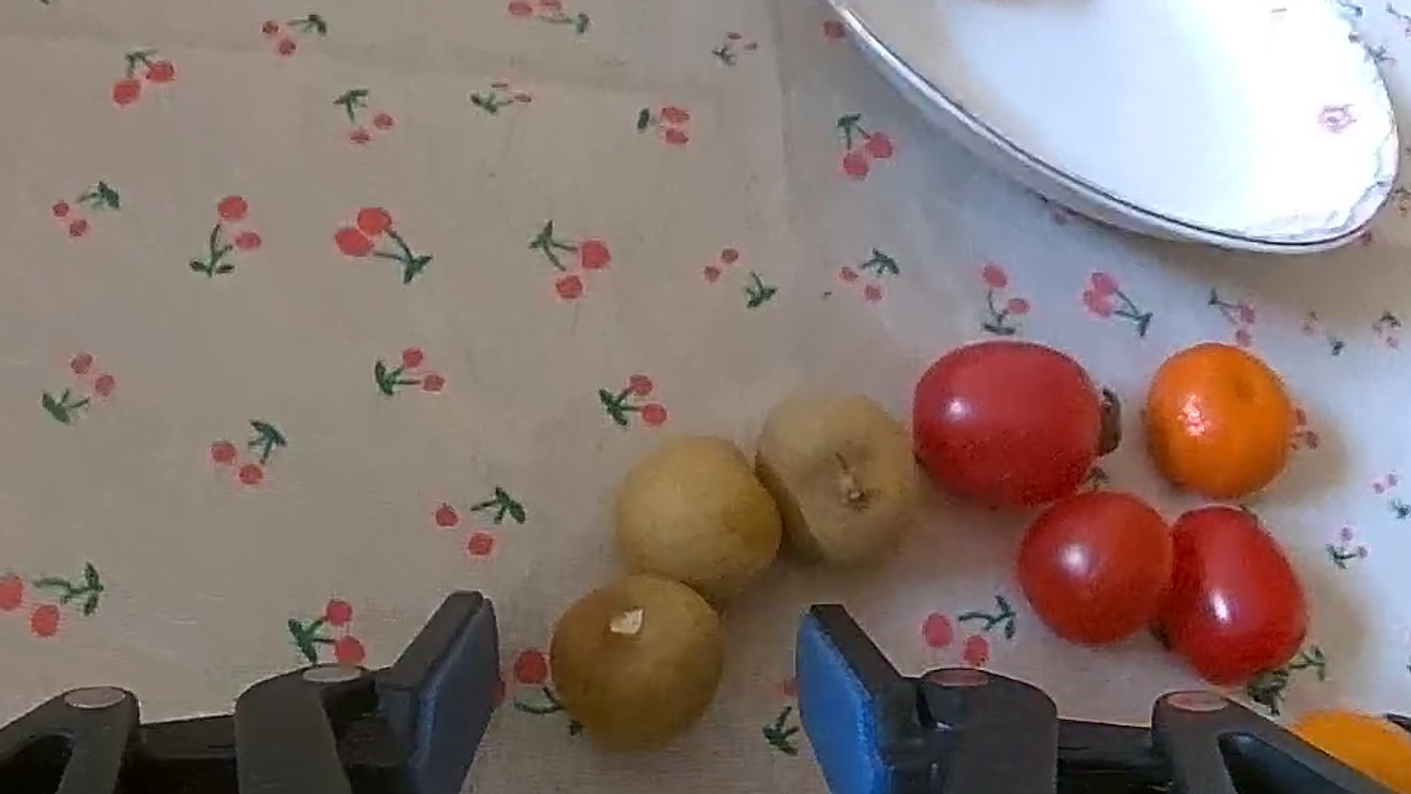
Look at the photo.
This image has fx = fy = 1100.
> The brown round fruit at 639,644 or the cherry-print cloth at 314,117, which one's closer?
The brown round fruit
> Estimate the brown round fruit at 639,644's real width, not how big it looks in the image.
~26 mm
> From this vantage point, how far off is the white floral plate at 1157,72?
~277 mm
